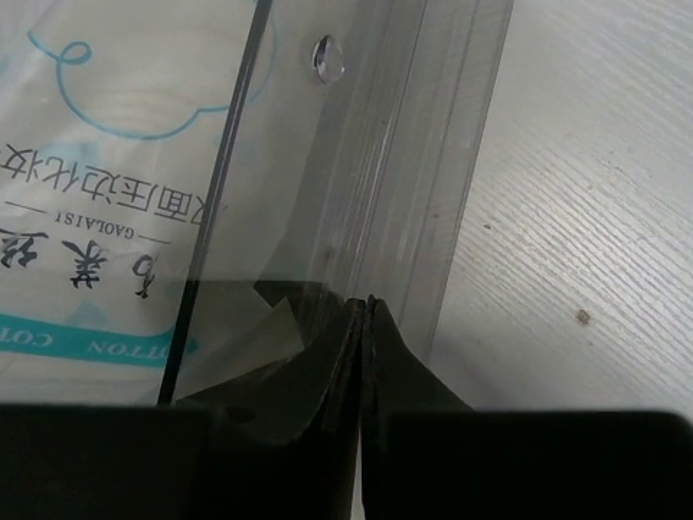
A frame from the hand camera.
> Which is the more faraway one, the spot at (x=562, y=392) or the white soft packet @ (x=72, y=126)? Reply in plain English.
Of the spot at (x=562, y=392) and the white soft packet @ (x=72, y=126), the more distant from the viewpoint is the spot at (x=562, y=392).
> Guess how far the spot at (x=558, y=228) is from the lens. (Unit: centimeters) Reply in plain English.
From where the picture was taken, the spot at (x=558, y=228) is about 23.5 centimeters away.
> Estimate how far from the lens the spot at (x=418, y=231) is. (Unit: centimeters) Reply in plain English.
The distance from the camera to the spot at (x=418, y=231) is 24.8 centimeters.
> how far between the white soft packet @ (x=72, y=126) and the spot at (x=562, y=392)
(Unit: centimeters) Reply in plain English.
The spot at (x=562, y=392) lies at a distance from the white soft packet @ (x=72, y=126) of about 20.0 centimeters.
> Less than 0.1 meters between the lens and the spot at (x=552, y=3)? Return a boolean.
false
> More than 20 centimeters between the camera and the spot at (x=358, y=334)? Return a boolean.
false
